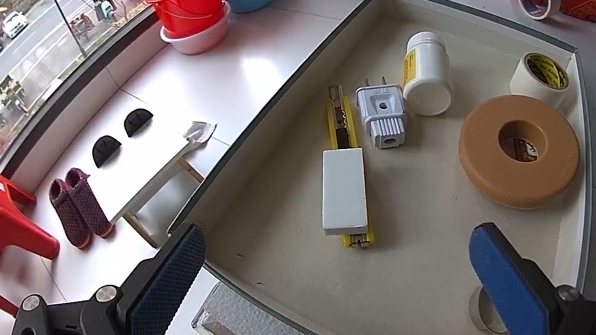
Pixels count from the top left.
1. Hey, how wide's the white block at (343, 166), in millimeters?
Roughly 23 millimetres
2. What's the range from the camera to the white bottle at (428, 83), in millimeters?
Roughly 195 millimetres
